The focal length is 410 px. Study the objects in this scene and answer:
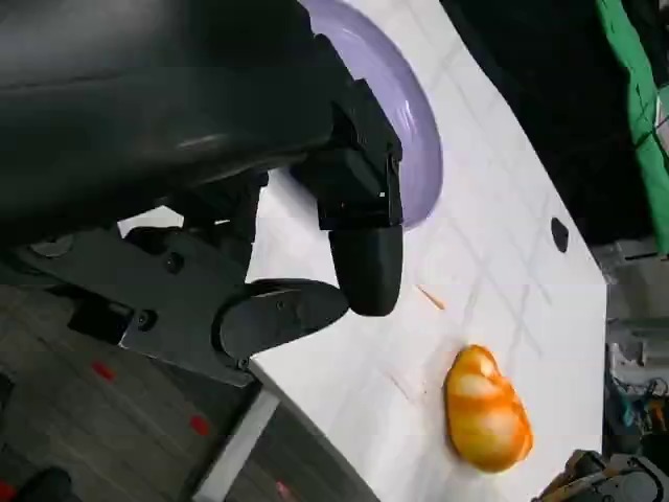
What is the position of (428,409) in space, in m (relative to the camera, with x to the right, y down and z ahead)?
(0.075, 0.135, 0.353)

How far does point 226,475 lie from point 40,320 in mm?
520

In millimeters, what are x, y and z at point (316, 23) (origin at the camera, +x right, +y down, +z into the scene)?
(-20, -193, 344)

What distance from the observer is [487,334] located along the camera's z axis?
445 mm

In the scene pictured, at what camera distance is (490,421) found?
33.8cm

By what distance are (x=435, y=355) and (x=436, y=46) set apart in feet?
1.242

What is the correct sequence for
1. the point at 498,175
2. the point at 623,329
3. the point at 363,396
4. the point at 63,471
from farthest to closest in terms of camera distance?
the point at 623,329
the point at 63,471
the point at 498,175
the point at 363,396

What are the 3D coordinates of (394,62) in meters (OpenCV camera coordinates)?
(0.053, -0.187, 0.401)

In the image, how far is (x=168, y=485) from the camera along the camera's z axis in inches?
35.09

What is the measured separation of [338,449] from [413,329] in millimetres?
123

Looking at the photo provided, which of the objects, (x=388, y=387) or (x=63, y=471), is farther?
(x=63, y=471)

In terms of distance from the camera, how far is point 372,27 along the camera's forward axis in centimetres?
38.1

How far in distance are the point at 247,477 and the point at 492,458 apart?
0.853 meters

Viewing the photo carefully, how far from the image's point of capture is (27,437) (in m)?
0.754

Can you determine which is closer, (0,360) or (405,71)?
(405,71)

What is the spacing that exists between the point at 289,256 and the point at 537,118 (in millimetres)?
908

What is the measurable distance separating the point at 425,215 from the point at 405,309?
86mm

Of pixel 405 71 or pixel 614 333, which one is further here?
pixel 614 333

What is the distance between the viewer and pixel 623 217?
1.072 meters

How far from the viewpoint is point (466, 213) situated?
47.0 cm

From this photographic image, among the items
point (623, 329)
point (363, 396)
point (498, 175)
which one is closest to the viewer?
point (363, 396)

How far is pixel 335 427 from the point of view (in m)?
0.284

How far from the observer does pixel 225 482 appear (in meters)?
0.933
